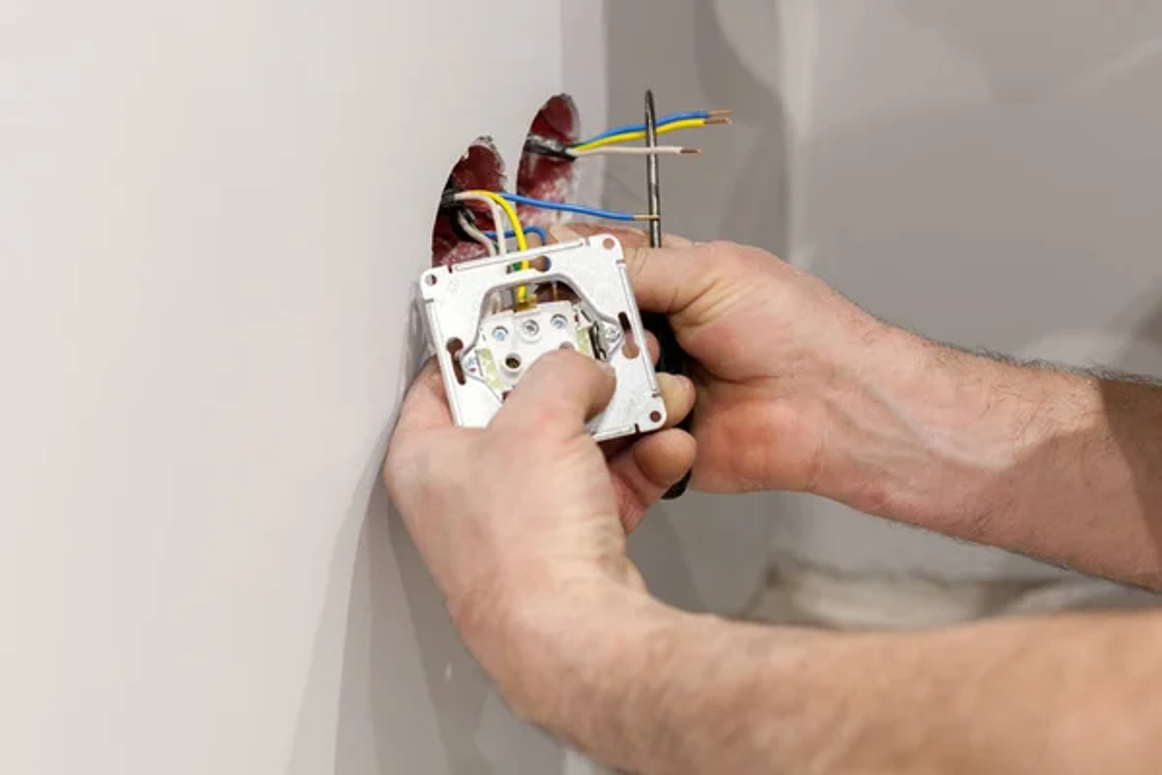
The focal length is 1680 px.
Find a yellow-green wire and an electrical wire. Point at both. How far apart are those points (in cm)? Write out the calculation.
Yellow-green wire: at (640, 134), depth ≈ 58.8 cm
Electrical wire: at (574, 208), depth ≈ 55.9 cm
Offset across the image ≈ 3.7 cm
Depth offset = 58.8 − 55.9 = 2.9 cm
Distance = √(offset across the image² + depth offset²) = √(3.7² + 2.9²) = 4.7 cm
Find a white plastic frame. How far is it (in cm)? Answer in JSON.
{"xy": [589, 283], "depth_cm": 52.1}
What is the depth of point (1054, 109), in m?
0.71
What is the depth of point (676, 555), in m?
0.78
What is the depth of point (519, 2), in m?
0.57
